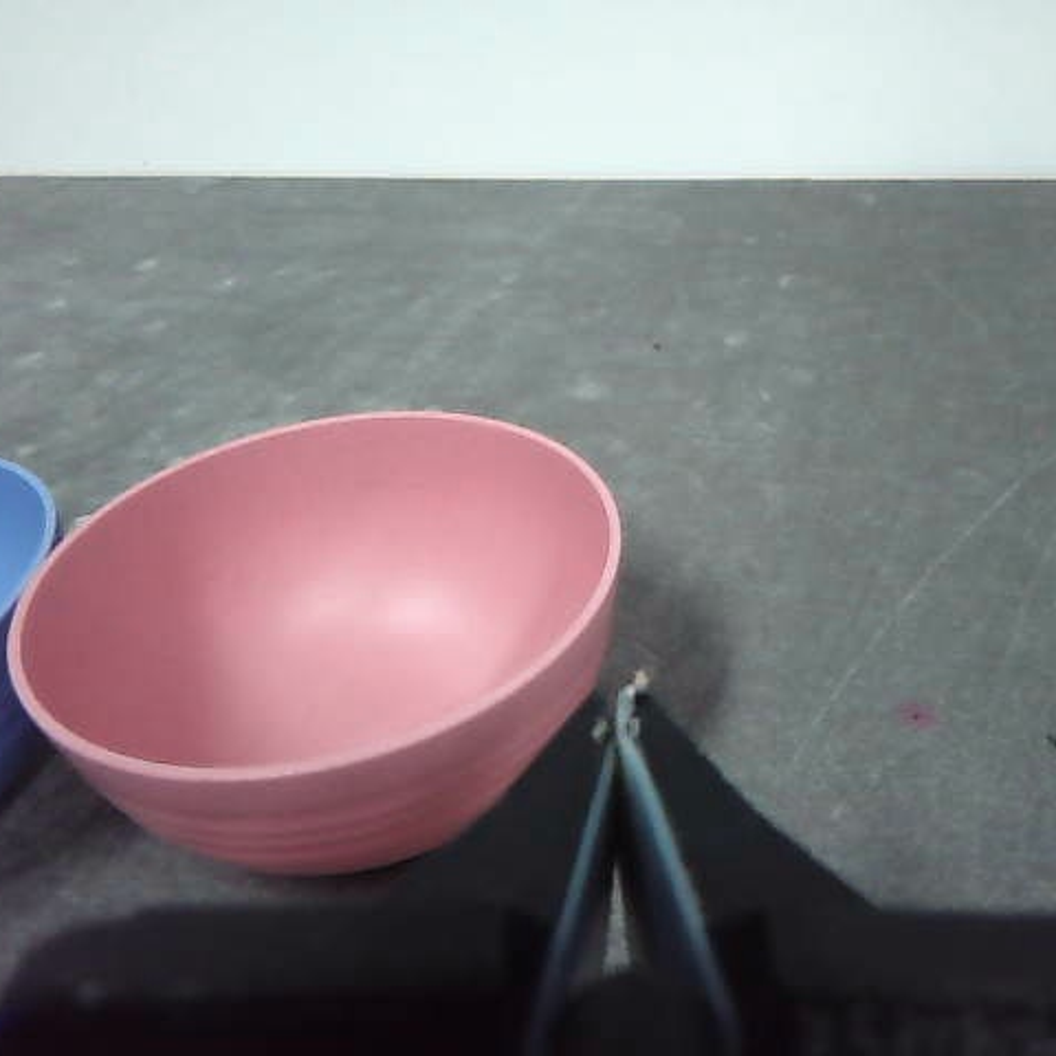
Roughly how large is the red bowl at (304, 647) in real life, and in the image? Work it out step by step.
Actual size ≈ 12.8 cm
Opposite edges: (31, 715), (614, 581)
Apparent size = √((614 - 31)² + (715 - 581)²) = 598 px
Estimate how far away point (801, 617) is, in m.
0.330
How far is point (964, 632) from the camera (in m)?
0.318
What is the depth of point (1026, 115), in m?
0.667
